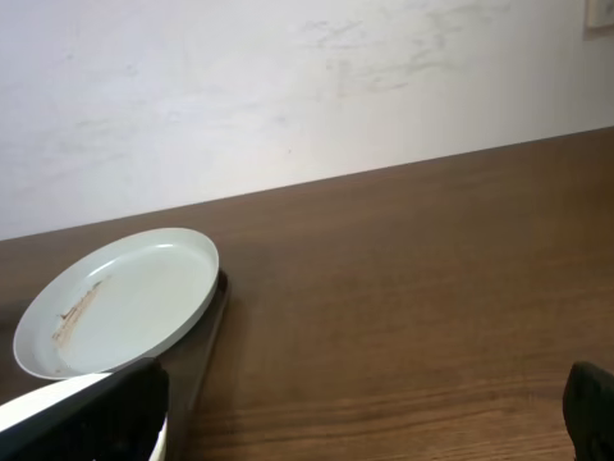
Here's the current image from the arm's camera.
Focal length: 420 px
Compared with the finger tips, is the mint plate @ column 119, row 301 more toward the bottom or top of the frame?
top
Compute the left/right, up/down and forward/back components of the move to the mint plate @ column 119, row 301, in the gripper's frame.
left 25.1 centimetres, down 17.2 centimetres and forward 27.9 centimetres
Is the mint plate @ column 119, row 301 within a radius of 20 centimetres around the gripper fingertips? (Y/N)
N
